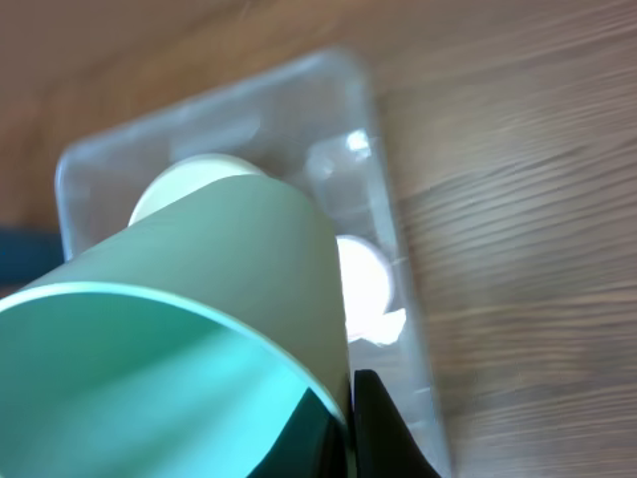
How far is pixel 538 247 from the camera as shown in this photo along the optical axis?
1.190 ft

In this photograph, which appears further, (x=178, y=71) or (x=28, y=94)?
(x=28, y=94)

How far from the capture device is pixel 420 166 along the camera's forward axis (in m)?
0.404

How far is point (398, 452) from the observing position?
59 mm

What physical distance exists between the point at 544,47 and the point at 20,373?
0.431 metres

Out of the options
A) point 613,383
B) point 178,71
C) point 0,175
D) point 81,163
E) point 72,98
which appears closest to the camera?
point 613,383

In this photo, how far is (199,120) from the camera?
1.128 feet

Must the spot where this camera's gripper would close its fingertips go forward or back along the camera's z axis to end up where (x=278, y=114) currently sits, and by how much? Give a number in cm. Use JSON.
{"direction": "forward", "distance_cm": 26.3}

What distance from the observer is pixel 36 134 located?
591mm

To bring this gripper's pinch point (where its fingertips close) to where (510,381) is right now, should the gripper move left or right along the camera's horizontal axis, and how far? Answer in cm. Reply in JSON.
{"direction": "right", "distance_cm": 16.2}

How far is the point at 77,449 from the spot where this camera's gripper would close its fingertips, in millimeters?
63

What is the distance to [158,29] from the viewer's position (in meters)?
0.525

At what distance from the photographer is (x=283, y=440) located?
0.211 ft

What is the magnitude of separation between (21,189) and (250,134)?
1.334 feet

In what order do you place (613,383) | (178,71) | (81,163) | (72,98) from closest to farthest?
(613,383) → (81,163) → (178,71) → (72,98)

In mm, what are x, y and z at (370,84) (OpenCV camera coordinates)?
(53, -155, 427)

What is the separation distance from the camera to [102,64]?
21.87 inches

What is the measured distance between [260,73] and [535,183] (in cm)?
30.4

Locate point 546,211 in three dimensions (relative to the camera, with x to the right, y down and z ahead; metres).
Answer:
(0.198, -0.024, 0.362)

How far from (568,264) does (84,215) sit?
1.386ft

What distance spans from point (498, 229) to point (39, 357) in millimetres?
357

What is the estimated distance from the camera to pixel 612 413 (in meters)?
0.336

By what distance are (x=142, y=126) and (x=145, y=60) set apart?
0.232 meters

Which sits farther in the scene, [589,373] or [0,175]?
[0,175]

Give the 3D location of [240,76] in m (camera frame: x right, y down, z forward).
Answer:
(-0.085, -0.181, 0.481)

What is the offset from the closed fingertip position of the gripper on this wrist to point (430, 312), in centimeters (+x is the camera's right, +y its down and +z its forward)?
(9.9, 3.3, 29.8)
